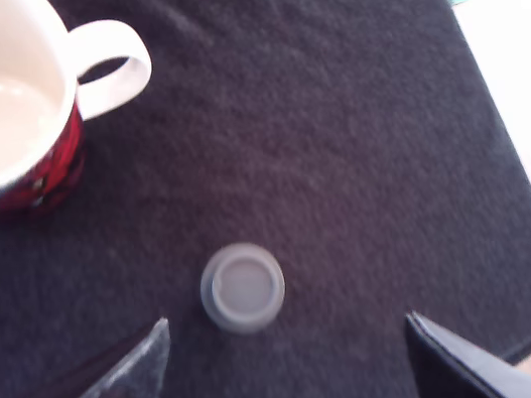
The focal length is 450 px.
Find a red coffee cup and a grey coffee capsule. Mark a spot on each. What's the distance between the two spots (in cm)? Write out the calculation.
Red coffee cup: at (12, 114), depth ≈ 21.0 cm
Grey coffee capsule: at (243, 286), depth ≈ 19.3 cm
Offset in the image plane ≈ 13.1 cm
Depth offset = 21.0 - 19.3 = 1.7 cm
Straight-line distance = √(offset in the image plane² + depth offset²) = √(13.1² + 1.7²) = 13.2 cm
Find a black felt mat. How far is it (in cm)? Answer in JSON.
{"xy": [344, 135], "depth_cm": 26.3}
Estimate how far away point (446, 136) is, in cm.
28.2
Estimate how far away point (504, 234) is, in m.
0.28
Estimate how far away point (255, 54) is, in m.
0.26
